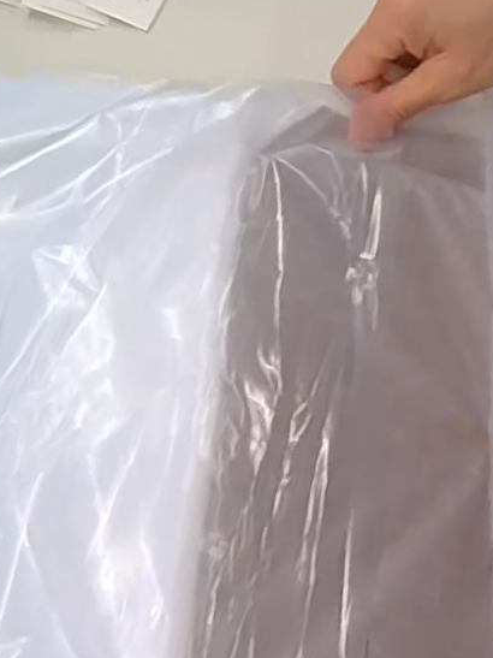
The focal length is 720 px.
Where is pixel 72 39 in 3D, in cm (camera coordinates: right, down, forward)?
(-10.0, -16.7, 40.3)

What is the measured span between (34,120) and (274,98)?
0.132 meters

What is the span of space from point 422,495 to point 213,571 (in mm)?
83

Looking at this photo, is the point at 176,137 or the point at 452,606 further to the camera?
the point at 176,137

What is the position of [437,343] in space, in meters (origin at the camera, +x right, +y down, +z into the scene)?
(0.076, 0.005, 0.291)

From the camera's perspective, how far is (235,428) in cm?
26.6

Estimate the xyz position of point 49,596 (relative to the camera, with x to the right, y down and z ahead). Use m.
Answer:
(-0.078, 0.105, 0.298)

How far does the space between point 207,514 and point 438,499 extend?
8.7 cm

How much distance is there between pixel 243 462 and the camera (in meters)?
0.263

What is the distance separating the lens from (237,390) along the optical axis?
268mm

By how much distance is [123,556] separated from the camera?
285mm

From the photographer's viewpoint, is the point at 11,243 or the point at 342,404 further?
the point at 11,243

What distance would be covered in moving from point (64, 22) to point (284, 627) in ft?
1.118

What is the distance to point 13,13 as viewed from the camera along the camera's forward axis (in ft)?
1.347

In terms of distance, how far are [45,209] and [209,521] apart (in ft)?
0.604

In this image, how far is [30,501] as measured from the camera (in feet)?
1.044

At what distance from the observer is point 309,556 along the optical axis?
0.852 feet

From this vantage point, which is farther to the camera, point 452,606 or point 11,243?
point 11,243

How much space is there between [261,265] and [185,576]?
0.380 feet

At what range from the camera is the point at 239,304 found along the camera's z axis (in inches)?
10.95

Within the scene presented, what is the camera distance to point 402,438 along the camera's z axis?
28.1cm
